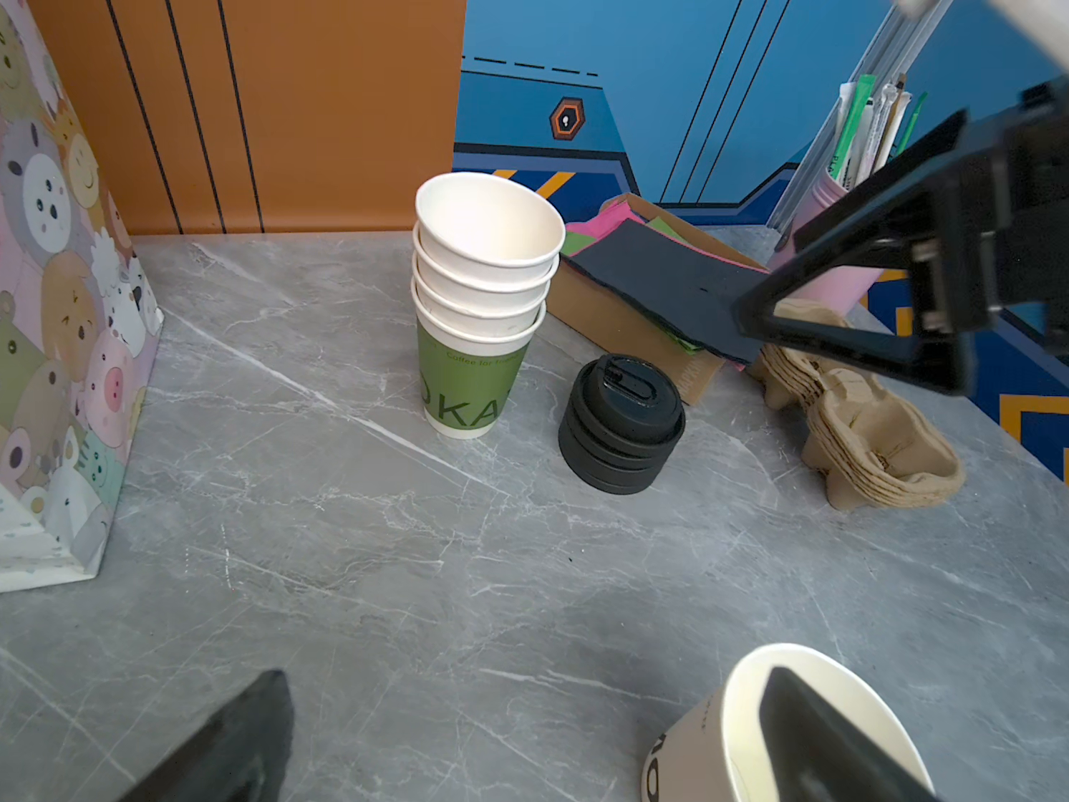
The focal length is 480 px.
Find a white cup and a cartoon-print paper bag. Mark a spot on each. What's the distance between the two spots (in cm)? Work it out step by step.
White cup: at (490, 225), depth ≈ 30.7 cm
Cartoon-print paper bag: at (8, 311), depth ≈ 20.4 cm
Offset across the image ≈ 20.9 cm
Depth offset = 30.7 − 20.4 = 10.3 cm
Straight-line distance = √(offset across the image² + depth offset²) = √(20.9² + 10.3²) = 23.3 cm
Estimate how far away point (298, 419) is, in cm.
35.8
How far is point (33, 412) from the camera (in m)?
0.220
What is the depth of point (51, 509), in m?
0.232
